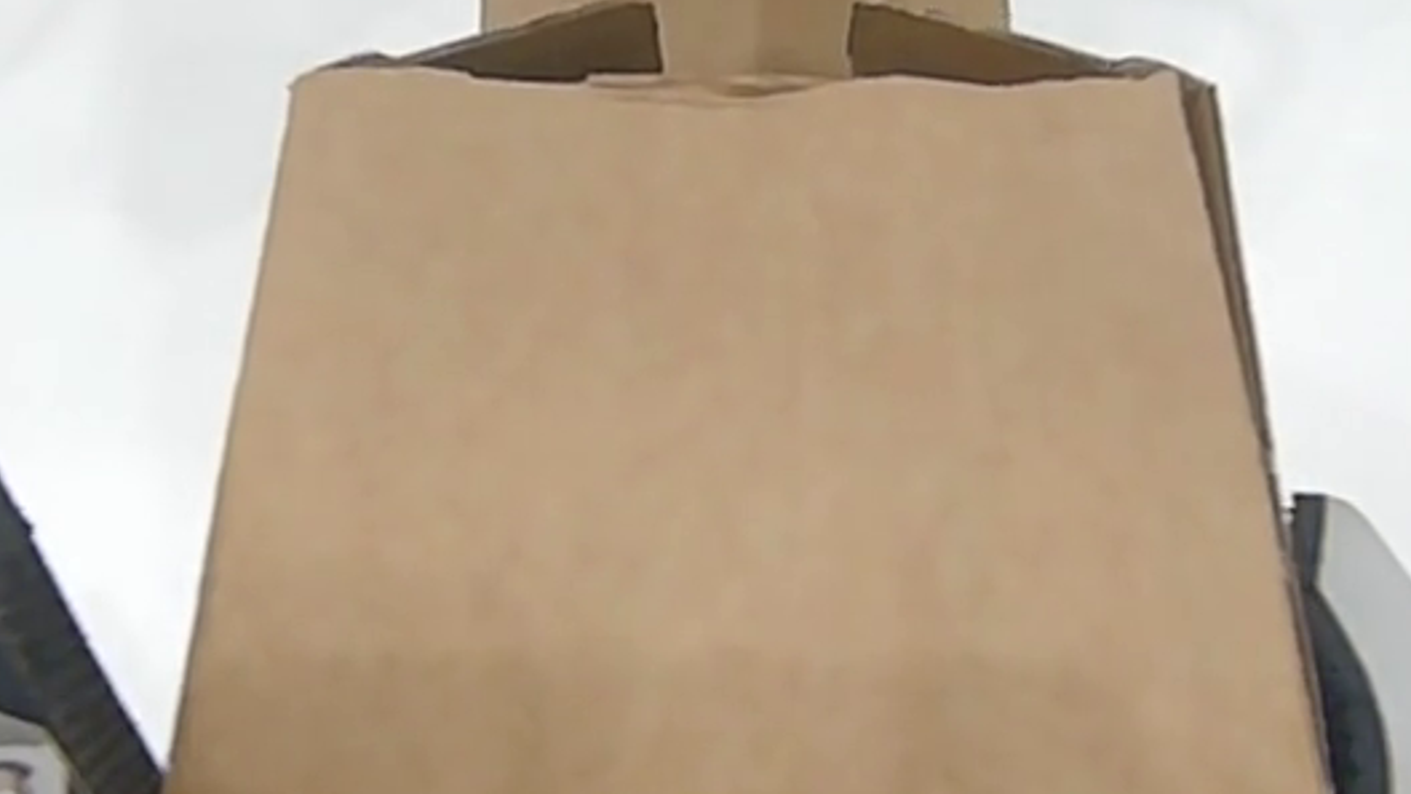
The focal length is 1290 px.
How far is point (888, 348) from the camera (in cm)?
10.0
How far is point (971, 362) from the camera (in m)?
0.101
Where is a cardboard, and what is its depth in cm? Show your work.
Pixel: (754, 578)
Edge pixels: (231, 425), (1265, 425)
Apparent size = 1265 - 231 = 1034 px
True size ~ 8.1 cm
Depth = focal length * true size / apparent size = 1290 * 8.1 / 1034 = 10.1 cm
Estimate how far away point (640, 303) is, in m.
0.101
